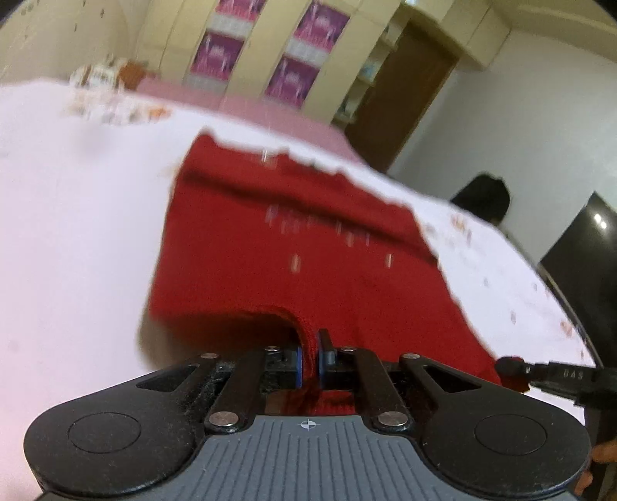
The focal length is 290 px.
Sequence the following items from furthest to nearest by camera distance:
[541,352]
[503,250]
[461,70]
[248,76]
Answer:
[461,70] → [248,76] → [503,250] → [541,352]

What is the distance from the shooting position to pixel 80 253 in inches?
6.72

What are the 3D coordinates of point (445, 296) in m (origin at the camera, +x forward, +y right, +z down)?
(0.370, 0.191, 0.042)

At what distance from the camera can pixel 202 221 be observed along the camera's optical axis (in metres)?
0.264

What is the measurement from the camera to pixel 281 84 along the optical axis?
2216 millimetres

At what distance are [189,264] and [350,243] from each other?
7.84 inches

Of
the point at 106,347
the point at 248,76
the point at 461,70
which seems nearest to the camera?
the point at 106,347

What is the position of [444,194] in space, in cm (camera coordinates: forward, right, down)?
(276.5, 144.7, -77.0)

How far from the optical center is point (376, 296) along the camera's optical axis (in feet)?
0.925

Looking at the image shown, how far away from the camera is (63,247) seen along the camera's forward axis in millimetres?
164

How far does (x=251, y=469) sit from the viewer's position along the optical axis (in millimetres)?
46

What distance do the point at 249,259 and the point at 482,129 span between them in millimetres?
3067

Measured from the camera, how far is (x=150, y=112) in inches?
16.18

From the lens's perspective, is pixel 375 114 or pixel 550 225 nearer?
pixel 550 225

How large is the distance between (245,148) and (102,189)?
10.68 inches

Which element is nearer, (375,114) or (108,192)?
(108,192)

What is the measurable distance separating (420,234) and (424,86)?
3283mm

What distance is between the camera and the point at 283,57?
6.646ft

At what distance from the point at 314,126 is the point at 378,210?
5.307 feet

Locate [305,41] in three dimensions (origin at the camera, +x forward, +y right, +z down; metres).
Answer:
(1.947, -0.022, -1.954)

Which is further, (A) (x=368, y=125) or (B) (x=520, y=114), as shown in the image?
(A) (x=368, y=125)

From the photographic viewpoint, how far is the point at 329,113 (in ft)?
8.191

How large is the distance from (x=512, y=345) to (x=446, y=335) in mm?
215
